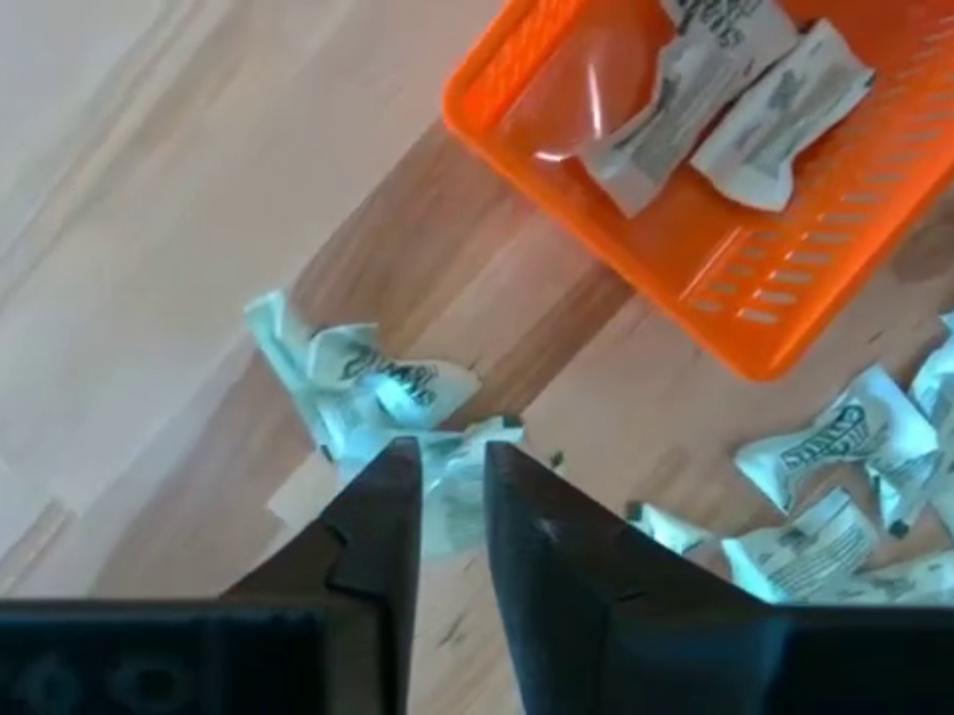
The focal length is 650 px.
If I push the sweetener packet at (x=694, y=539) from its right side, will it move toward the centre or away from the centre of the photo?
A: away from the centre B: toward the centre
B
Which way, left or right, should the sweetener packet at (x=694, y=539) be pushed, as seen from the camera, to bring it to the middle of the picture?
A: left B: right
A
